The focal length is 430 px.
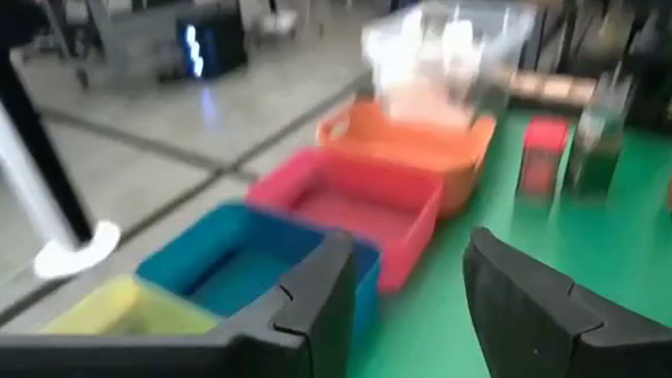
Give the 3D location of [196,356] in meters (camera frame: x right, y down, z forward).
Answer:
(-0.011, 0.014, 0.036)

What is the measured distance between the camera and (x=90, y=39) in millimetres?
3511

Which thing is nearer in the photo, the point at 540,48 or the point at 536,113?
the point at 536,113

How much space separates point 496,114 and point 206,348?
0.711 m

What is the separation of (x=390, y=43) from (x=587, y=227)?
33.9cm

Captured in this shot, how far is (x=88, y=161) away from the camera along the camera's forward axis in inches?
102.26

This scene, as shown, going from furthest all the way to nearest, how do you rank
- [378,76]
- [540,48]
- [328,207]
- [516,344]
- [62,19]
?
[62,19], [540,48], [378,76], [328,207], [516,344]

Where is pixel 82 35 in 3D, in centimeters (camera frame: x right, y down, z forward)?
(-200.1, -122.2, 350.3)

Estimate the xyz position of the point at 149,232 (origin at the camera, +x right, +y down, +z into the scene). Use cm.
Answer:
(-82.7, 19.3, 197.9)

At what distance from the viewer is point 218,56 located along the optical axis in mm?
3605

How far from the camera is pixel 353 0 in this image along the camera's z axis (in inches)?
223.69

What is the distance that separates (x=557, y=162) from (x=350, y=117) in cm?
27.7

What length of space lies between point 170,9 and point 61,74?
1.335m

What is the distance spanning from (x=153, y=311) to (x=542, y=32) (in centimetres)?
222.1

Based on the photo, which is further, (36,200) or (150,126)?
(150,126)

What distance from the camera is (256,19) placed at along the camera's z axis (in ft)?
15.855

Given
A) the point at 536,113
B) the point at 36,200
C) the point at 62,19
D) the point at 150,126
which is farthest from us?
the point at 62,19

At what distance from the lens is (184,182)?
2.320 meters

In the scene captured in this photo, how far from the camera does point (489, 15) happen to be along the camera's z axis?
27.20 inches

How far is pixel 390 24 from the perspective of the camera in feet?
2.086

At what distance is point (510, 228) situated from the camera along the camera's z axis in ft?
1.584

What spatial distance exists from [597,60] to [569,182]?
2.716 m

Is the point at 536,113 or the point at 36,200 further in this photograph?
the point at 36,200
